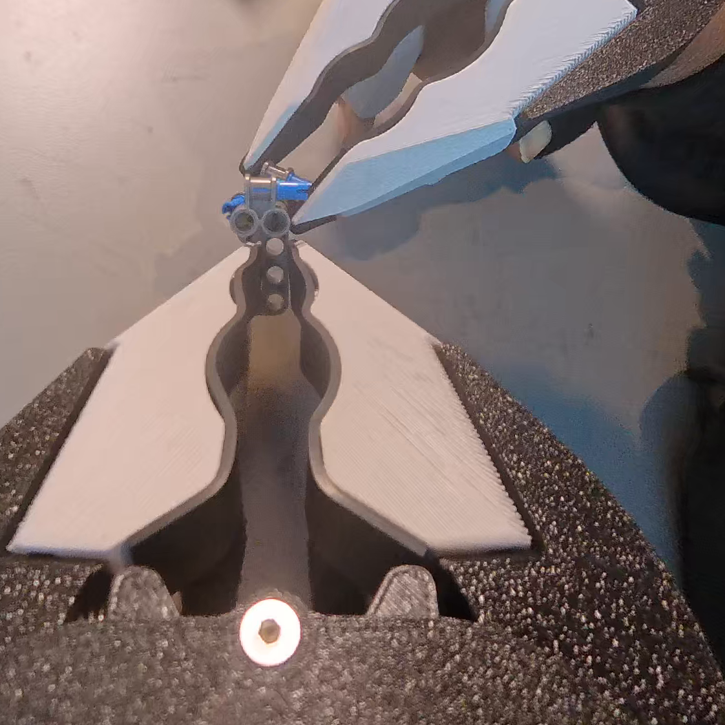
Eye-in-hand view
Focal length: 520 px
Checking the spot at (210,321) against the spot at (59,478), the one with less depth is the spot at (59,478).
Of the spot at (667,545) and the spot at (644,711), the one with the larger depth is the spot at (667,545).
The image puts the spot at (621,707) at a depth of 5.9 cm.
